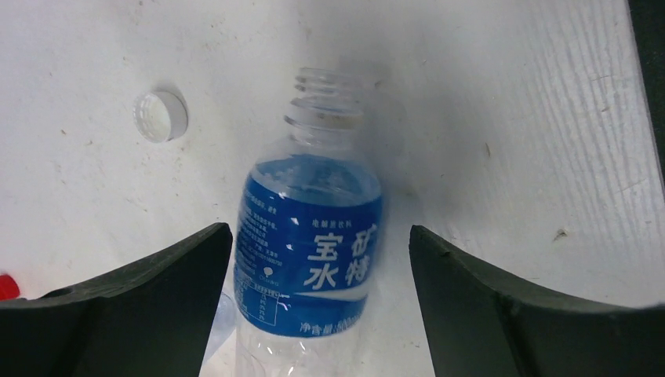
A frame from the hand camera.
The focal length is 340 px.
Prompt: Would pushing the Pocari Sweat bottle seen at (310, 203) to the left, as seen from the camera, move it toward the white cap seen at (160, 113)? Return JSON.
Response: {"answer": "yes"}

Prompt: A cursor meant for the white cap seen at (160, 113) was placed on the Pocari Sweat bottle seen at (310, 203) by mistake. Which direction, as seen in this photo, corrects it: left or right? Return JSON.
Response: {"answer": "left"}

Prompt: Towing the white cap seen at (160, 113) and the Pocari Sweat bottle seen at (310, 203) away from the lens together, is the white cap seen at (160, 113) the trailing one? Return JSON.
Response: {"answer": "no"}

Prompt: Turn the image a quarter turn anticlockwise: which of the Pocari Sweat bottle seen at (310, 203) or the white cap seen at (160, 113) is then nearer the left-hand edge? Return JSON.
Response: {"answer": "the white cap"}

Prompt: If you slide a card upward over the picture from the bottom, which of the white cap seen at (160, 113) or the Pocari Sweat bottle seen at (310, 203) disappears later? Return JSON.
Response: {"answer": "the white cap"}

